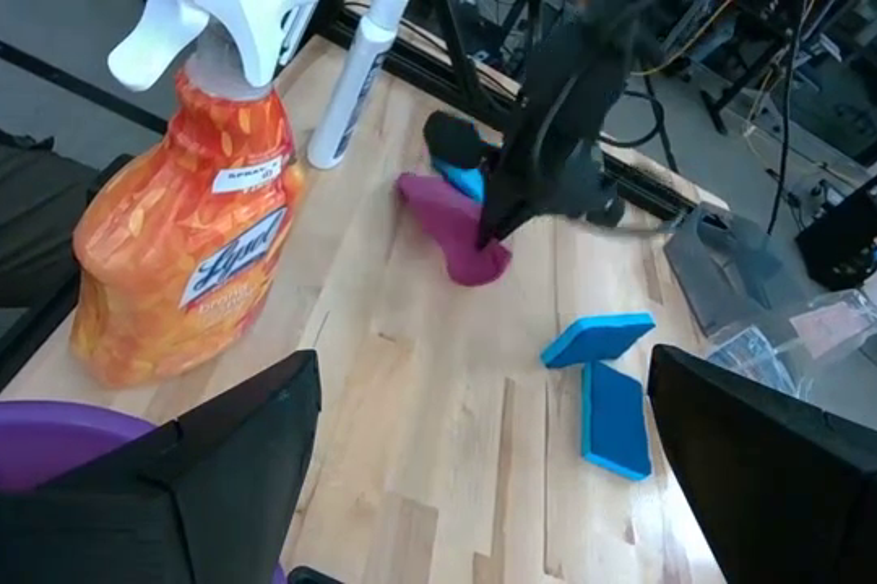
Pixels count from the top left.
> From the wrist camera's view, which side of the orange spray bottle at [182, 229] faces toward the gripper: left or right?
right
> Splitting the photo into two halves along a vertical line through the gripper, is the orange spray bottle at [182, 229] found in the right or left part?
left
